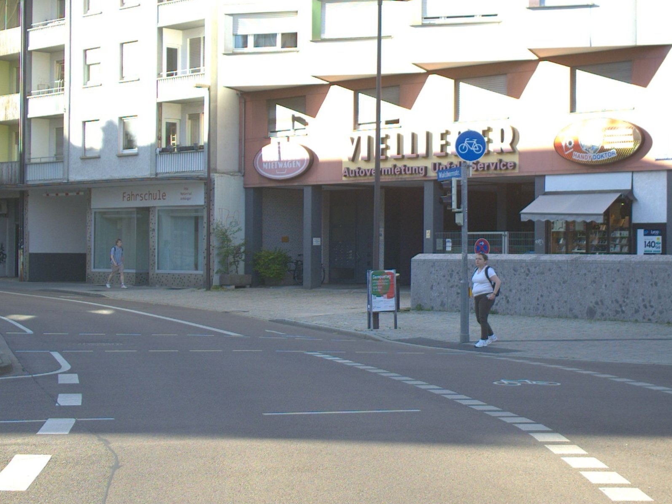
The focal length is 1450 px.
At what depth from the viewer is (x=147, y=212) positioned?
178ft

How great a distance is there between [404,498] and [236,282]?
137 ft

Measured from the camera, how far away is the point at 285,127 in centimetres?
5095

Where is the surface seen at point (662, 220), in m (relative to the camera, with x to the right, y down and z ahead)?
(8.88, -0.85, 39.39)

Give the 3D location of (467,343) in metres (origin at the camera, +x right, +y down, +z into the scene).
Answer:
(2.67, 1.84, 29.31)

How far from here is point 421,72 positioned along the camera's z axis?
149 ft

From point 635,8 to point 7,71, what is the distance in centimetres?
3263

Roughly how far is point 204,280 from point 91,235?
1137cm

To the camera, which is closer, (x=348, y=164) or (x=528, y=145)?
(x=528, y=145)

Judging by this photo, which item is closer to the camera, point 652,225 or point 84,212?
point 652,225

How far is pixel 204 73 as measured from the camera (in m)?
54.1

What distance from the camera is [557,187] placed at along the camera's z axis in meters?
42.1

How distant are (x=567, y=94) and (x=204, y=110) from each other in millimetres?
16251

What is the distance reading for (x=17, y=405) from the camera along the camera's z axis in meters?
15.9

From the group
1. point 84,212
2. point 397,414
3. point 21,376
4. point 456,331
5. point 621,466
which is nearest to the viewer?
point 621,466

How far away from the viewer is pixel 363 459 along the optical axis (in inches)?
433

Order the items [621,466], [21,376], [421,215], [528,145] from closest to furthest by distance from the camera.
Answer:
[621,466] → [21,376] → [528,145] → [421,215]

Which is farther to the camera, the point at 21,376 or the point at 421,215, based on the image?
the point at 421,215

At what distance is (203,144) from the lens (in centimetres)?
5414

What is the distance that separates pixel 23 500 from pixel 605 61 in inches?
1310

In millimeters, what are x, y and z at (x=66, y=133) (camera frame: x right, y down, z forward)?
(-11336, -4956, 60726)

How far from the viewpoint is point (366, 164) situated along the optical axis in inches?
1874

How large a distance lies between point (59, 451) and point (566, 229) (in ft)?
98.8
